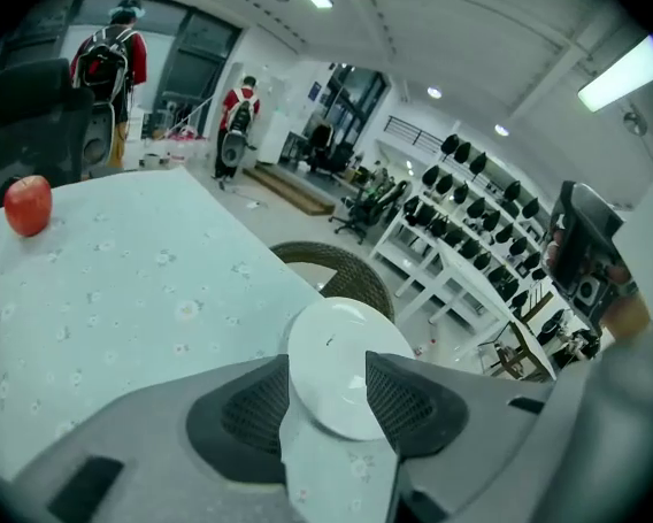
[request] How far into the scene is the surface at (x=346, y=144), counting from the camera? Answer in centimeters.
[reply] 426.7
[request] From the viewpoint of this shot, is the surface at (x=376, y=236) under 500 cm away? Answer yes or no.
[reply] Yes
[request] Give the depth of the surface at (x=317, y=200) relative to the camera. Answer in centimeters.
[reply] 275.9
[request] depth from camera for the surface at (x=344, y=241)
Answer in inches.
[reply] 94.5
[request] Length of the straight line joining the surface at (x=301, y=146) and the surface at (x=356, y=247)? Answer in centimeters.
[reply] 344.4
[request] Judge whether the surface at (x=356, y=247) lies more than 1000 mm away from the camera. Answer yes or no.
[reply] Yes
